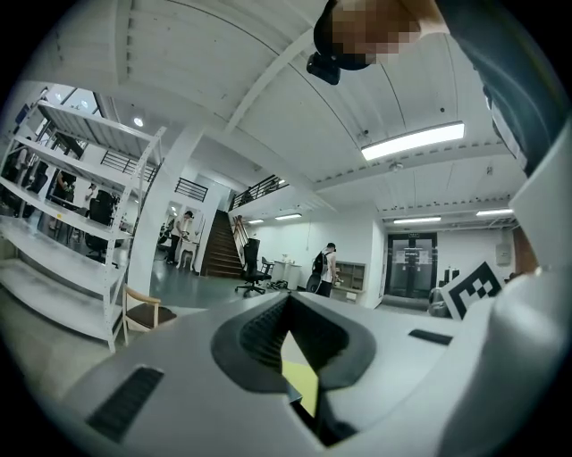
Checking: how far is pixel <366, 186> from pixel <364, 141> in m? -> Roughly 1.18 m.
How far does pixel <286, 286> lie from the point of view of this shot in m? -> Roughly 3.50 m.
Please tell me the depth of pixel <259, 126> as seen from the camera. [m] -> Roughly 1.54 m.
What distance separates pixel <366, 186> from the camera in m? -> Roughly 2.39 m.
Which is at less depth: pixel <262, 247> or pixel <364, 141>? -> Pixel <364, 141>.
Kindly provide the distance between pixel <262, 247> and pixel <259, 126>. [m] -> Roughly 4.02 m.
